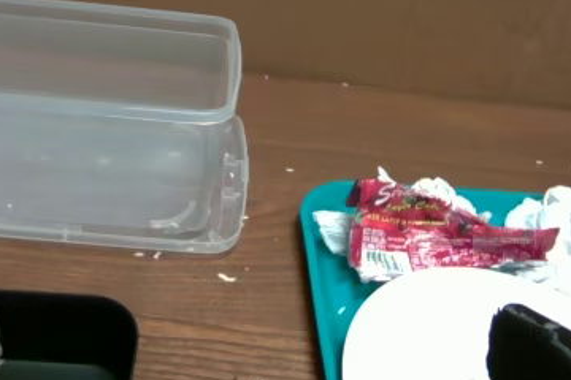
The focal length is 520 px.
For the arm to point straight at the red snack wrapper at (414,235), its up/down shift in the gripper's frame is 5.2 in down.
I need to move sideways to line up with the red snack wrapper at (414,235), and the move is 4.4 in to the right.
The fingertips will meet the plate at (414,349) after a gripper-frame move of 3.7 in to the right, 6.2 in down and 5.4 in forward.
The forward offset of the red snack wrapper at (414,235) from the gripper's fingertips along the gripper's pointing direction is 8.1 in.
